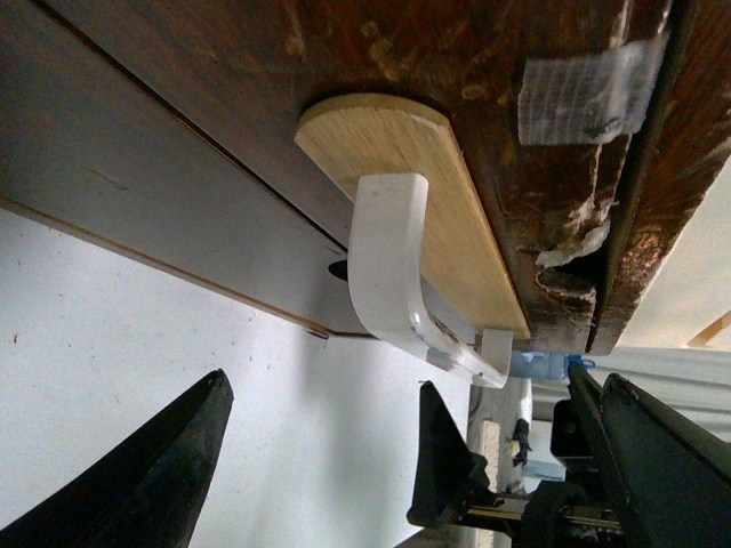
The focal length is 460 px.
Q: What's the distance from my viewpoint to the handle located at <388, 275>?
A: Around 0.085 metres.
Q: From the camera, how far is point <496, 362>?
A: The depth is 0.209 metres.
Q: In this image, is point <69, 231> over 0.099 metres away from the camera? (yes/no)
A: yes
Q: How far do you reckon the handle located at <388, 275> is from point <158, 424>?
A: About 0.050 metres, straight-line.
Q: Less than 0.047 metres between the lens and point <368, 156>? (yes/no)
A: no
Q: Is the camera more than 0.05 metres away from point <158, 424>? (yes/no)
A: yes
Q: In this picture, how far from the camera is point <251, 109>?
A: Its depth is about 0.080 metres.
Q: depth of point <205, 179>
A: Roughly 0.112 metres from the viewpoint.
